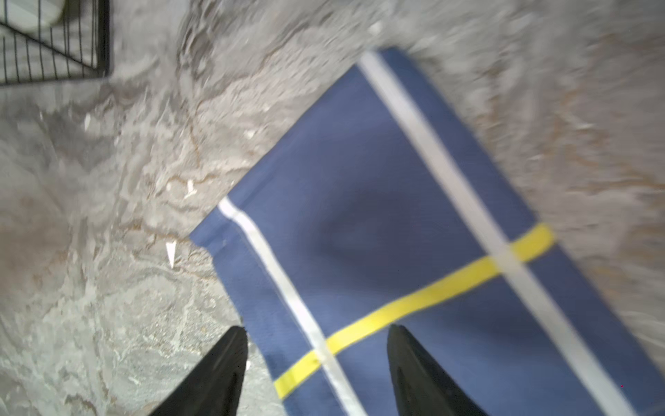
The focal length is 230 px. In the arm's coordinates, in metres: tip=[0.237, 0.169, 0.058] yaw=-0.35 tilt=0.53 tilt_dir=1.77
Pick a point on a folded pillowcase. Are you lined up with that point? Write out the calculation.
Folded pillowcase: at (395, 216)
Where the gripper would land: (347, 294)
Offset right in the image ≈ 0.027 m
Offset up in the image ≈ 0.045 m
Image right, in the arm's axes = (cos(yaw), sin(yaw)) = (cos(-0.35), sin(-0.35)) = (0.939, -0.343)
Image up, in the arm's axes = (-sin(yaw), cos(yaw)) = (0.343, 0.939)
Move = offset right × image right + offset up × image up = 0.027 × (0.939, -0.343) + 0.045 × (0.343, 0.939) = (0.041, 0.033) m
Target = tip + move = (0.237, 0.169) + (0.041, 0.033) = (0.278, 0.202) m
Distance to move = √(0.041² + 0.033²) = 0.053 m
Lined up (within 0.02 m)? 0.053 ≥ 0.02, so no
